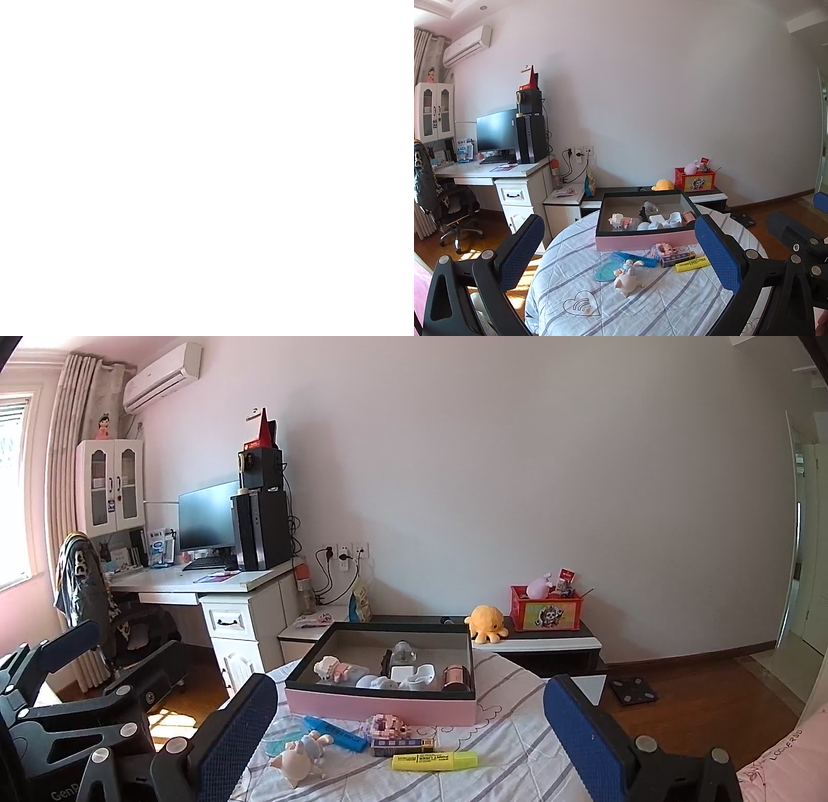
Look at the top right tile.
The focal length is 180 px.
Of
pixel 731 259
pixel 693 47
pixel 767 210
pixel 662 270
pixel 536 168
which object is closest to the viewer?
pixel 731 259

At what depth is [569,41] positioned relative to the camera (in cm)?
134.8

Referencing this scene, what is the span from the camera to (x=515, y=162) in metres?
1.317

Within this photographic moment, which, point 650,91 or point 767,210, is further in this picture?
point 767,210

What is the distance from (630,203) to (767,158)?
1.944 metres

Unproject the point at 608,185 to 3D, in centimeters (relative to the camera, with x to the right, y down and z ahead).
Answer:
(-11.8, 16.9, 168.4)

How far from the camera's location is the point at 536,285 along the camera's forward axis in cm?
29.3

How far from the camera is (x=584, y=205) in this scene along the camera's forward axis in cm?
135.7

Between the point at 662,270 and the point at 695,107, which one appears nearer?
the point at 662,270

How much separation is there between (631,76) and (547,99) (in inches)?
30.83

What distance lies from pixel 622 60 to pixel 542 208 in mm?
1413

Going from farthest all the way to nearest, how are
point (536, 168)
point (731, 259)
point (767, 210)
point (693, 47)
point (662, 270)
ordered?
point (767, 210) → point (693, 47) → point (536, 168) → point (662, 270) → point (731, 259)

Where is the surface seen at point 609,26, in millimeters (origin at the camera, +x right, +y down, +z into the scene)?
(-97, -1313, 1314)

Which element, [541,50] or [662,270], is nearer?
[662,270]

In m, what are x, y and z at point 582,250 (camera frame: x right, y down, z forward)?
(-0.095, 0.207, 0.416)

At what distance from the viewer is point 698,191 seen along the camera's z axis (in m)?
1.455

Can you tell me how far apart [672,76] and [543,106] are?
1201 mm

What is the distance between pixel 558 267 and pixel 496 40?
7.535ft

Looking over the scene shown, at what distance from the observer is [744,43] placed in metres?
1.295

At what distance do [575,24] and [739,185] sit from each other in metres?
2.378

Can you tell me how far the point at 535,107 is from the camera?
4.246 ft

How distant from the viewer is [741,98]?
4.788ft

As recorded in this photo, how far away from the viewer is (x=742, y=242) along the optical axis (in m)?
0.371
